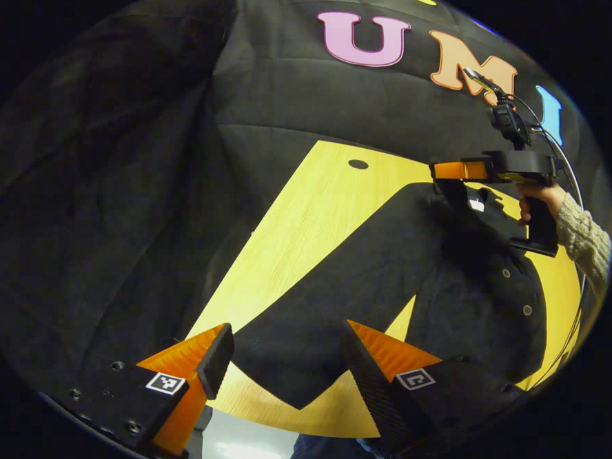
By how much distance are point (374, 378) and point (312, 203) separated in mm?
353

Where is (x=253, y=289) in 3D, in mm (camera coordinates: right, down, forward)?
(-66, 87, 261)

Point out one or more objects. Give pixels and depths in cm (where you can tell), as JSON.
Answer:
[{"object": "knit sleeve", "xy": [584, 236]}, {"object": "yellow wooden table", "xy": [292, 240], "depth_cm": 33.1}, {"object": "black button-up shirt", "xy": [464, 288], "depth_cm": 25.8}]

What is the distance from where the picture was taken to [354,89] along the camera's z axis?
573mm

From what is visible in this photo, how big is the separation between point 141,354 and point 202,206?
57.5cm

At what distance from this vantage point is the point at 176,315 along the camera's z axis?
513 millimetres

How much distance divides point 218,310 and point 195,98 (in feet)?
2.286

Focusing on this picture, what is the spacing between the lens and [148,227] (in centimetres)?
43.1

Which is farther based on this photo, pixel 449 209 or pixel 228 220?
pixel 228 220

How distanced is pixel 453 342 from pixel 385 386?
22.9cm

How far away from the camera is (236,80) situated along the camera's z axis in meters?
0.586

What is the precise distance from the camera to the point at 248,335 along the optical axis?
209 millimetres

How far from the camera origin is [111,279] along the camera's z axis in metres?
0.313

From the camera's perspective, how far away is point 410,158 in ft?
2.215

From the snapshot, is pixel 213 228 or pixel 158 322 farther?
pixel 213 228

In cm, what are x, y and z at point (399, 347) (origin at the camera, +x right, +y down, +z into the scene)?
(5.4, 7.3, 9.7)

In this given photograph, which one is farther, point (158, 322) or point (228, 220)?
point (228, 220)

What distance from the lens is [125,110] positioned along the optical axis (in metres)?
0.279
